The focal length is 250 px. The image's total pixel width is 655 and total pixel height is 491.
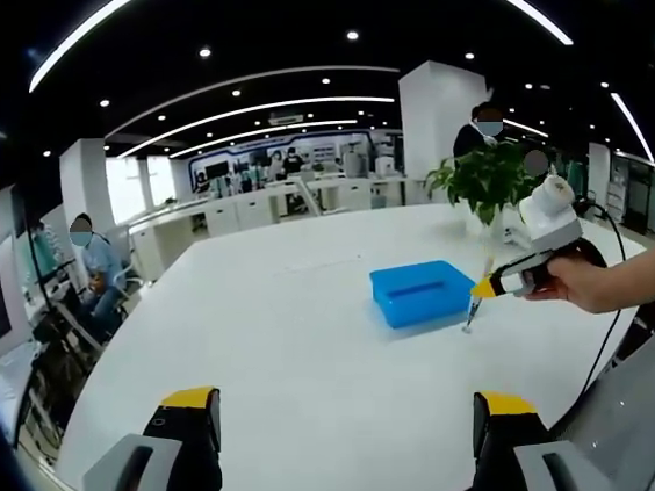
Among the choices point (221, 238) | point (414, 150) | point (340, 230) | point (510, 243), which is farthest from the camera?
point (414, 150)

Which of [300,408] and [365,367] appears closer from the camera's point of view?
[300,408]

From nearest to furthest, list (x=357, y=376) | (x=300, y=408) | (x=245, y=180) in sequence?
1. (x=300, y=408)
2. (x=357, y=376)
3. (x=245, y=180)

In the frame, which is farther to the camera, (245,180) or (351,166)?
(245,180)

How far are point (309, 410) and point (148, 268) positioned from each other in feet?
10.290

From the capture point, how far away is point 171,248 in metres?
2.719

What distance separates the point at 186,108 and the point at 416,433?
16.289ft

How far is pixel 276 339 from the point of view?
0.384m

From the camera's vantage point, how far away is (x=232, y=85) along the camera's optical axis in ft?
10.458

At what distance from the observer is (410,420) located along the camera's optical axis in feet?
0.696

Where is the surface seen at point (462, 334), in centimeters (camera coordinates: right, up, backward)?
(21.3, -13.8, -32.7)

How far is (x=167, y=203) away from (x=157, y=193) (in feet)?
3.219

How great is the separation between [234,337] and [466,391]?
0.382 metres

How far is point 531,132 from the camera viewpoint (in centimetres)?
335.7

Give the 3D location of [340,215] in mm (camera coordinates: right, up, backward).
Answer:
(62, 142, -1153)

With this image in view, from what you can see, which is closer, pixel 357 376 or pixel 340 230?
pixel 357 376

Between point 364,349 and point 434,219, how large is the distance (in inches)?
30.03

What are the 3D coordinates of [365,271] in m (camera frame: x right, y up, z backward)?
(0.090, -0.061, -0.581)

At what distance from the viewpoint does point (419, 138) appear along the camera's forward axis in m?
3.140

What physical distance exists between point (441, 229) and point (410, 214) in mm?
248

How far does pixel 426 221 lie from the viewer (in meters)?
0.940

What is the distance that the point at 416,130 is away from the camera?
3.186 metres

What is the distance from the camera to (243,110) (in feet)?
13.424
